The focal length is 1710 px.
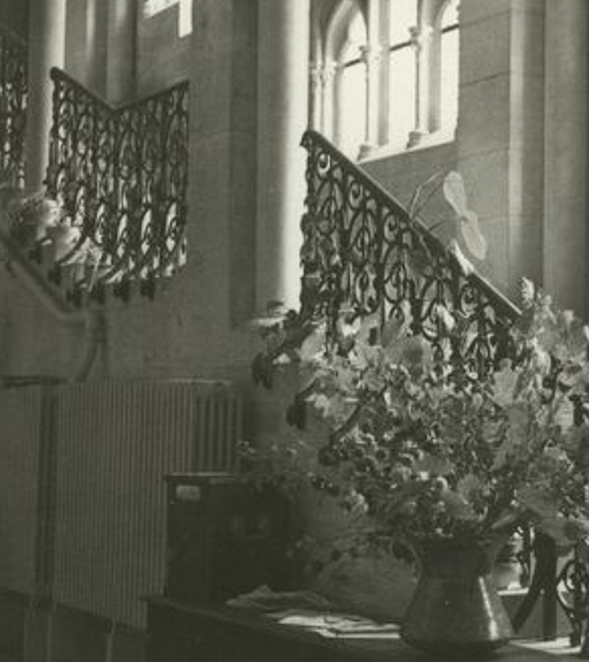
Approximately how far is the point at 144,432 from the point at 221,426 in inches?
22.6

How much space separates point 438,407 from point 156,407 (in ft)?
9.07

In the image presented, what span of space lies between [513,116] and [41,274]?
2.80 meters

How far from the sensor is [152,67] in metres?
14.6

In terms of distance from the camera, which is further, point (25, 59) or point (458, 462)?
point (25, 59)

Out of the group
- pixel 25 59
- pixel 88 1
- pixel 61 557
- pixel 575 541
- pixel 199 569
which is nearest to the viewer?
pixel 575 541

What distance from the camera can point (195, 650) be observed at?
656cm

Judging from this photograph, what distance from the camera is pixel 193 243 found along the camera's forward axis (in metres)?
8.17

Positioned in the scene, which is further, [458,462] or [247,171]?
[247,171]

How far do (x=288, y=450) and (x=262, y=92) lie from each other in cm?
244

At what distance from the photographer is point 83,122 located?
9934mm

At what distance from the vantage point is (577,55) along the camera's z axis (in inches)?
368

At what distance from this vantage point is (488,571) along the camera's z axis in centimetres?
522

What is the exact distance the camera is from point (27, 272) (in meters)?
9.85

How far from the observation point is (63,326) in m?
9.46

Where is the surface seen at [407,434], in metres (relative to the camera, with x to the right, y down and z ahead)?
(0.35, 0.32, 5.23)

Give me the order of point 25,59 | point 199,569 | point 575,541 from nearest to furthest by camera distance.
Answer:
point 575,541 < point 199,569 < point 25,59

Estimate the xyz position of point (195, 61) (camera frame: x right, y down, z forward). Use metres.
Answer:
(-0.48, -1.30, 8.25)

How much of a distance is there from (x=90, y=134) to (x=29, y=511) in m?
2.13

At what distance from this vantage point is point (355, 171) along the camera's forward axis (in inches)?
273

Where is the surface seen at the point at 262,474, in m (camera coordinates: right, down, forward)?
(-0.11, 0.50, 5.97)

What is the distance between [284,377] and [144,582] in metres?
1.29

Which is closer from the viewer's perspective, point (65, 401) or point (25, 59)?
point (65, 401)
